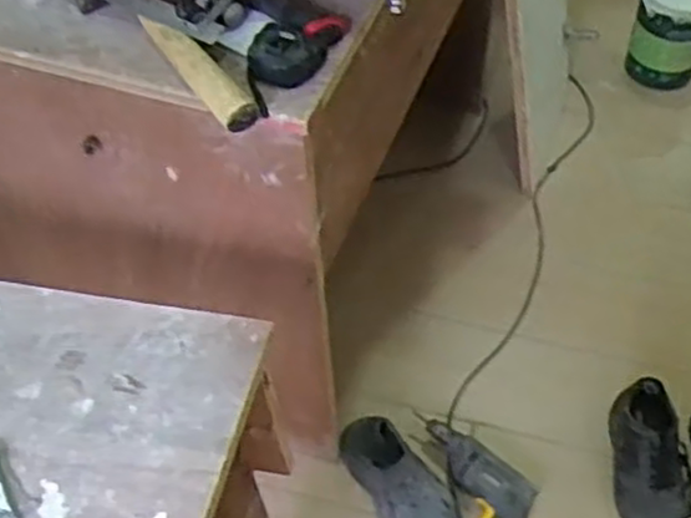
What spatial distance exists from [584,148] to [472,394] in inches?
25.13

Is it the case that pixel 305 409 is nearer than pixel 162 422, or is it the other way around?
pixel 162 422

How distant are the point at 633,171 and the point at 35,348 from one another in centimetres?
134.5

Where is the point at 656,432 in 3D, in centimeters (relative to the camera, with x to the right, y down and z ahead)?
(49.9, 27.9, 140.3)

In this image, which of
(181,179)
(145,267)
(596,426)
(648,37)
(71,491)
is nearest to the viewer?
(71,491)

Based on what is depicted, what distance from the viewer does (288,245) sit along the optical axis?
107.2 cm

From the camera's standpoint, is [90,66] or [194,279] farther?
[194,279]

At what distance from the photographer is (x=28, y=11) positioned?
1.060m

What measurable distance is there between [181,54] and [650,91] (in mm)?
1363

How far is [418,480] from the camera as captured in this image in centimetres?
138.3

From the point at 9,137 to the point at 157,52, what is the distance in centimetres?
28.0

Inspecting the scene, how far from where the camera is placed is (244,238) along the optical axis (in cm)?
109.1

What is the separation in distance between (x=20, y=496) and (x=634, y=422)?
39.02 inches

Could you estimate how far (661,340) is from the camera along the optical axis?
1.633 metres

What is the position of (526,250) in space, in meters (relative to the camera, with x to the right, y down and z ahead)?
(0.355, -0.016, 1.745)

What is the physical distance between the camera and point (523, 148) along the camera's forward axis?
5.668ft

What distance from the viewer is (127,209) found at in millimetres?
1134

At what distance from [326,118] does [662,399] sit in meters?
0.791

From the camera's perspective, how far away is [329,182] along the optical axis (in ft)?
3.424

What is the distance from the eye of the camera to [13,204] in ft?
4.071

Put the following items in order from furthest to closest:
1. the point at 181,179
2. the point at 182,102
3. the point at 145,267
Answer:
the point at 145,267 > the point at 181,179 > the point at 182,102

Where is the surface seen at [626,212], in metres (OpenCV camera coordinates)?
(0.574, -0.096, 1.797)
